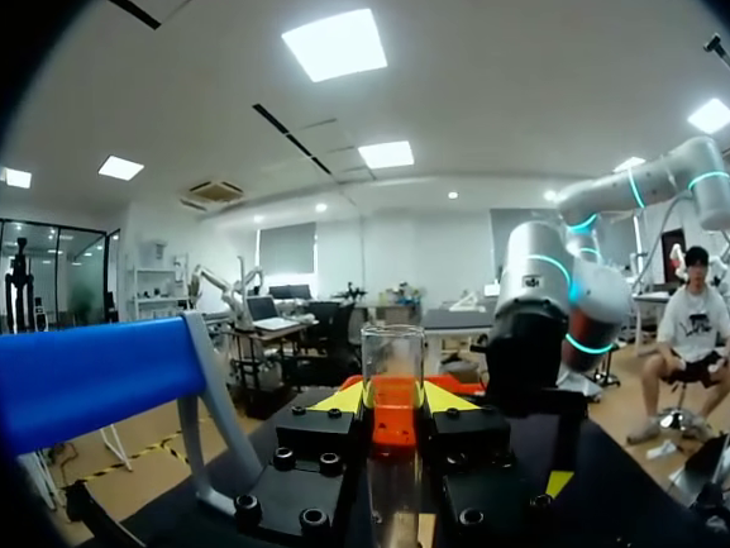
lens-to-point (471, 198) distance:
4.3 meters
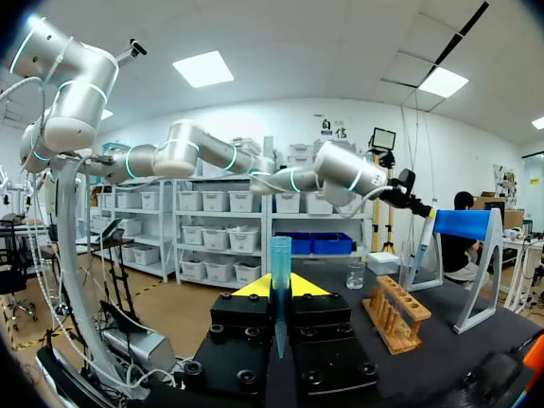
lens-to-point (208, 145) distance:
0.6 meters
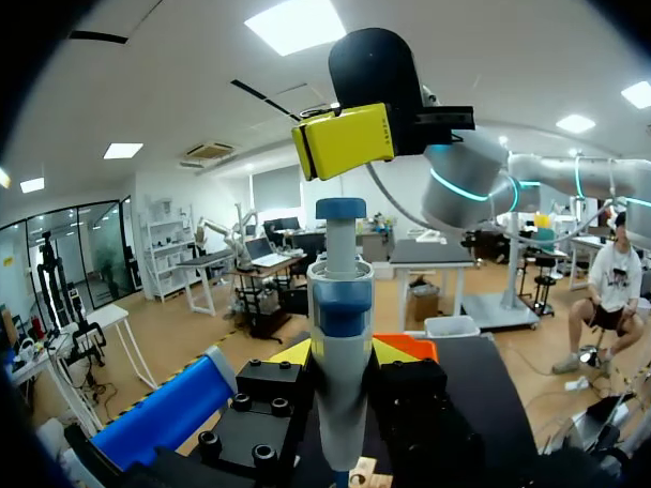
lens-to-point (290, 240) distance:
5.2 meters
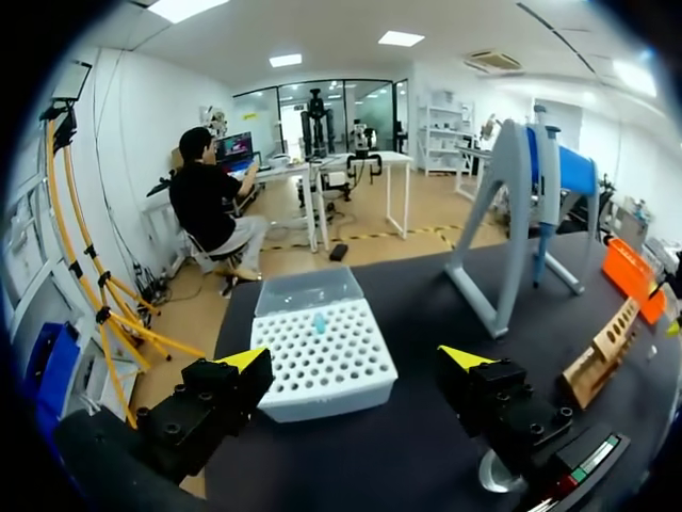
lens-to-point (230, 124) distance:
3.8 meters
